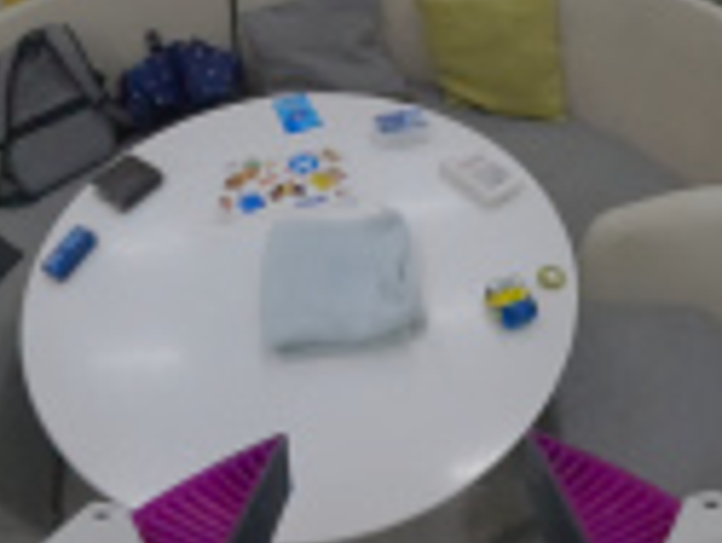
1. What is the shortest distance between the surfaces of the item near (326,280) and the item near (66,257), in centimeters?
Roughly 27.3 cm.
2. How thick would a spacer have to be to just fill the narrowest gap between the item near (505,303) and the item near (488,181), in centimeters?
Roughly 16.0 cm.
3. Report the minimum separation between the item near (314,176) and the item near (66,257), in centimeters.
Roughly 20.4 cm.
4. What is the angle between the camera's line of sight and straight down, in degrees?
Roughly 41°.
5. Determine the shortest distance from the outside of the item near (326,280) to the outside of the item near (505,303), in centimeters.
Roughly 8.5 cm.
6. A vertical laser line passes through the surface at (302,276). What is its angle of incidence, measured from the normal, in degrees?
Roughly 4°.
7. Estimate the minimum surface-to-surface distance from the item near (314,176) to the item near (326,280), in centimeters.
Roughly 5.3 cm.
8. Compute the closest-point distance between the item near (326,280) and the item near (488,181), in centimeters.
Roughly 12.6 cm.
